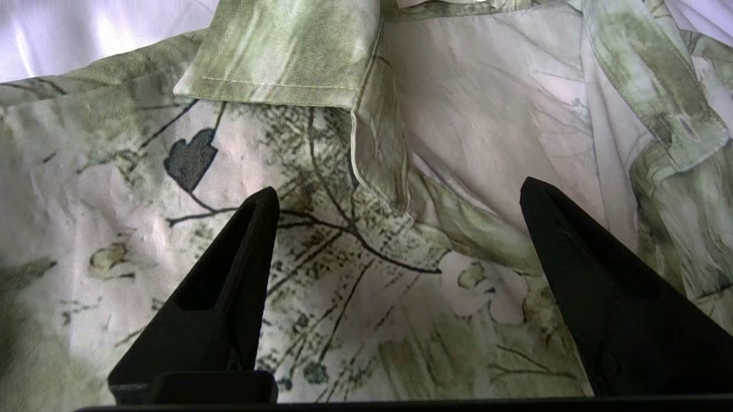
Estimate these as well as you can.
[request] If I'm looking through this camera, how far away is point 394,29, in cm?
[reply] Measured from the camera, point 394,29 is 18.1 cm away.
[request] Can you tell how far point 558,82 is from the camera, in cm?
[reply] From where the picture was taken, point 558,82 is about 21.0 cm away.
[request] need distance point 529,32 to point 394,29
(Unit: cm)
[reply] Straight-line distance, point 529,32 to point 394,29: 9.1 cm.
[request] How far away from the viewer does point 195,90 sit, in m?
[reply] Point 195,90 has a depth from the camera of 0.133 m.
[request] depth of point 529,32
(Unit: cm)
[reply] In camera coordinates, point 529,32 has a depth of 21.6 cm.
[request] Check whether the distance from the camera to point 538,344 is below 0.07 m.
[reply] Nope.
